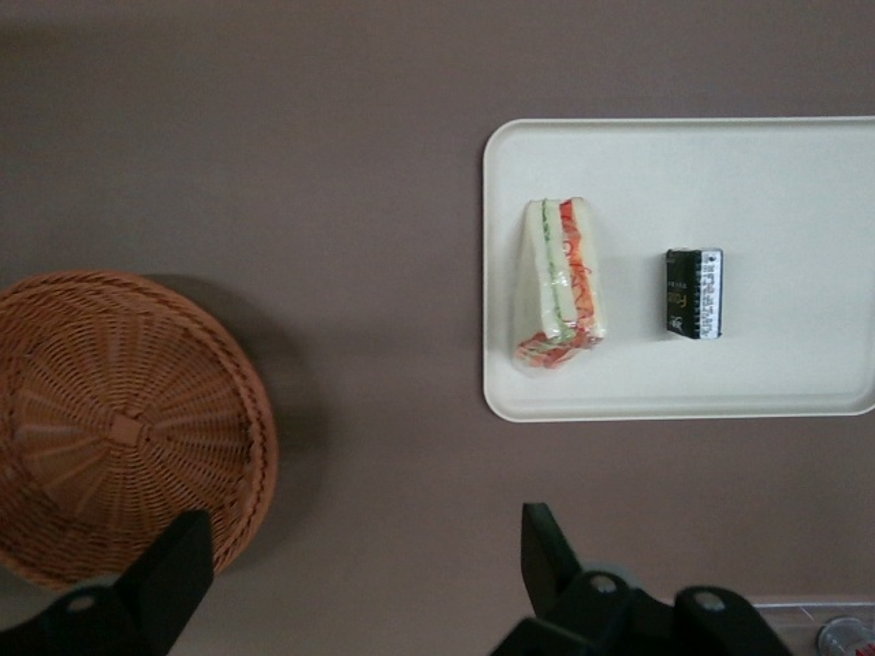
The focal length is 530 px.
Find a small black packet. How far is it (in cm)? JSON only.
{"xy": [695, 291], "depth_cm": 42.9}
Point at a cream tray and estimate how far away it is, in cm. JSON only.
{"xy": [779, 357], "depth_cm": 49.2}
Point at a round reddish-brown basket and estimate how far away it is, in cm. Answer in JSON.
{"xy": [108, 409], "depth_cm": 47.8}
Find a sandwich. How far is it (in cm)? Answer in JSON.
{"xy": [559, 286], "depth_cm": 39.8}
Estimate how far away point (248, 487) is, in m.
0.47
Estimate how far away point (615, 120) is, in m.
0.45
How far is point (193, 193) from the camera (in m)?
0.46
